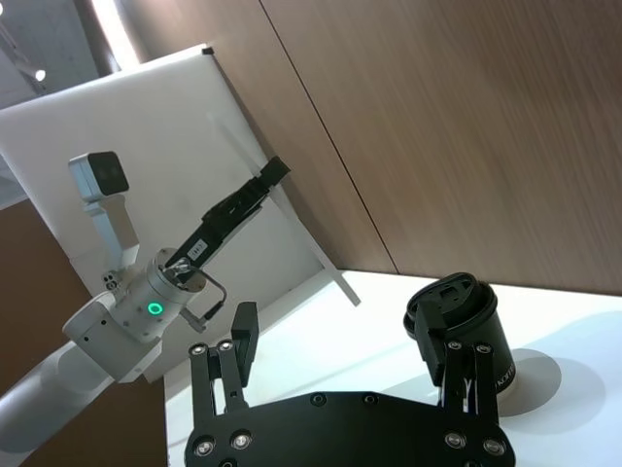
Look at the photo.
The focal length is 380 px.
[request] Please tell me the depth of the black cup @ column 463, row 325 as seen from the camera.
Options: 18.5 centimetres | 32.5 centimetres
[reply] 32.5 centimetres
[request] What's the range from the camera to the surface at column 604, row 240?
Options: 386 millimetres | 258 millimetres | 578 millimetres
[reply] 386 millimetres
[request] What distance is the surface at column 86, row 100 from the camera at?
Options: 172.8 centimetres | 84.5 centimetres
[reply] 84.5 centimetres
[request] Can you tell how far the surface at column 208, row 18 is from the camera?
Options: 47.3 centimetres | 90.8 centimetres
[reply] 90.8 centimetres
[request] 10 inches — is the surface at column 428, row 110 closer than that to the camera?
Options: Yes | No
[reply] No
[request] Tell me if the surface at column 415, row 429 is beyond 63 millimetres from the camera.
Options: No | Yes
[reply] Yes
